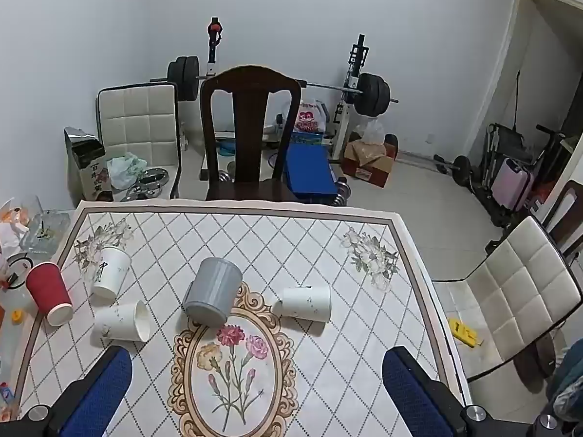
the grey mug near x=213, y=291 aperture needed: 7.8 centimeters
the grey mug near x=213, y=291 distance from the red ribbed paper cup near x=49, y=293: 32.1 centimeters
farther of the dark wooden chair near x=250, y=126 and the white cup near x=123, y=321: the dark wooden chair
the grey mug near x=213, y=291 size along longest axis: 12.0 centimeters
